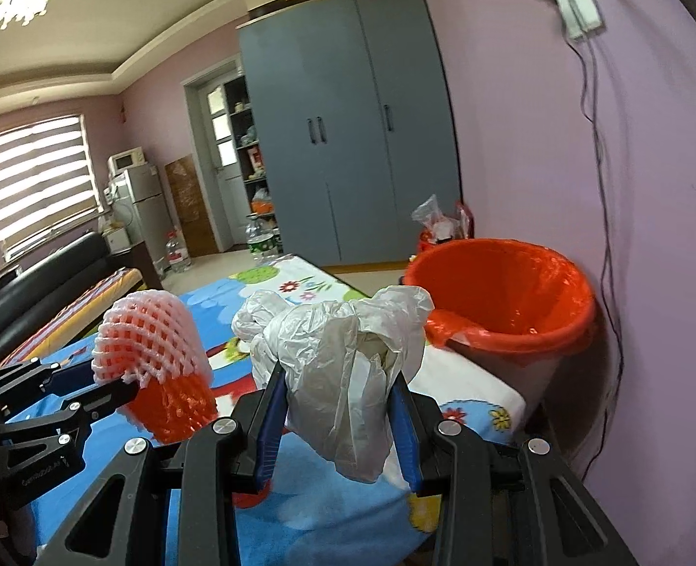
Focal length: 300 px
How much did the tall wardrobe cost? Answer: The photo can't show what the wardrobe cost.
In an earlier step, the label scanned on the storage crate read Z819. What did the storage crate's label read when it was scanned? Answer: Z819
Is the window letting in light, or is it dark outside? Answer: Daylight is coming through it.
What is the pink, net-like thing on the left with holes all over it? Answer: It looks like a foam mesh sleeve, the kind used to protect fruit.
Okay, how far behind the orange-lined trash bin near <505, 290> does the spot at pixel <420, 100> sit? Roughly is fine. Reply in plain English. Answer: It's 998 millimeters deeper.
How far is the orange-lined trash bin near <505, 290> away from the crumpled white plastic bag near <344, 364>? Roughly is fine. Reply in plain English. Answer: Close to 456 millimeters.
